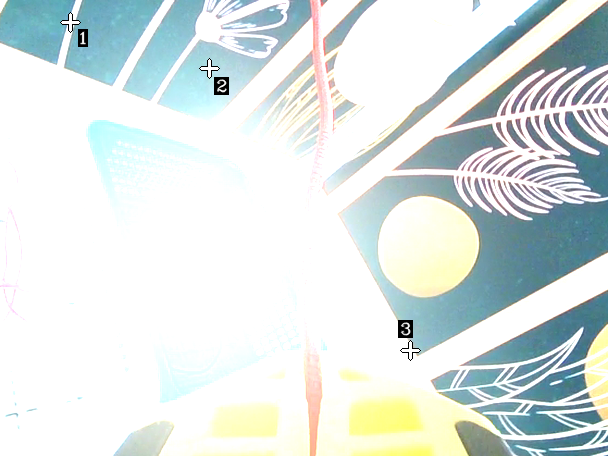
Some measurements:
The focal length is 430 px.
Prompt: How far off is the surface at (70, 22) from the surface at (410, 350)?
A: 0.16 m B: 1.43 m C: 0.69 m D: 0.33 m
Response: C

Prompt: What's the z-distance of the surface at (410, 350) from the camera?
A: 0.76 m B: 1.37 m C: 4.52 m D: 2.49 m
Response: A

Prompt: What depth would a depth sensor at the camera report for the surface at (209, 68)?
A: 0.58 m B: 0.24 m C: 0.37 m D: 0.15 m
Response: A

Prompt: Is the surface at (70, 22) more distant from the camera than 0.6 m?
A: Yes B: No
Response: B

